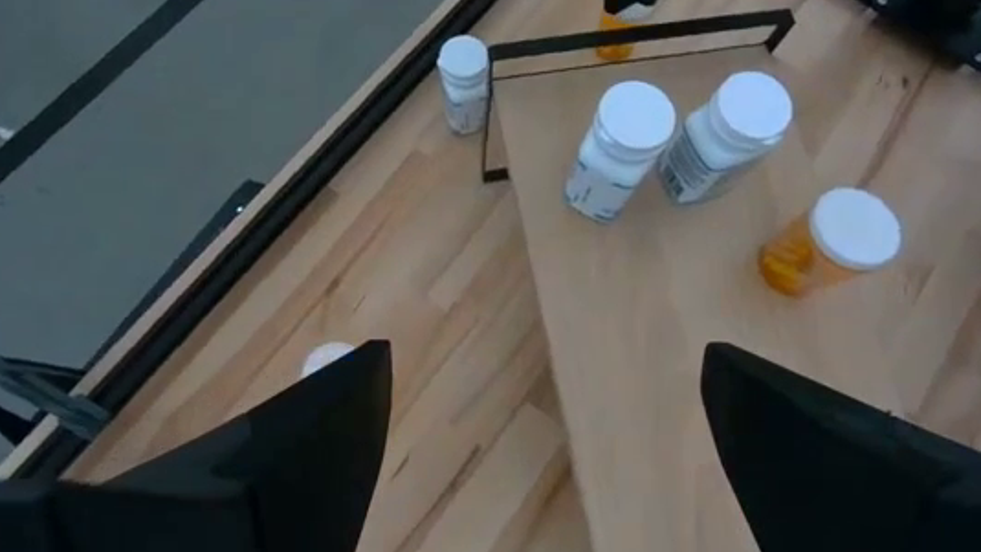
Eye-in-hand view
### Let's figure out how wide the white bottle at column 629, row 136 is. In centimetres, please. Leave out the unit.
3.8

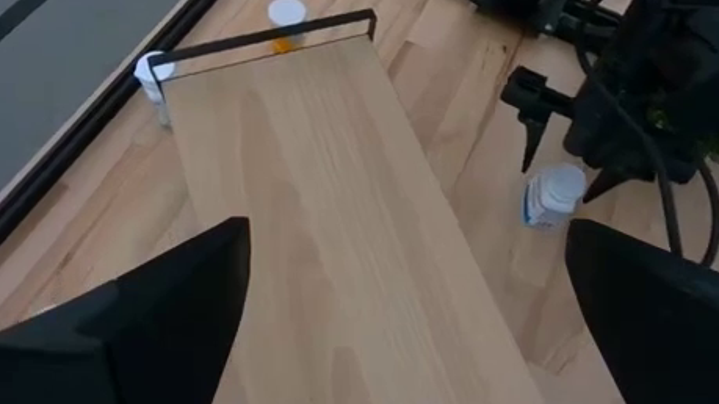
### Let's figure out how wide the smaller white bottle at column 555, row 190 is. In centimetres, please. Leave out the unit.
5.6

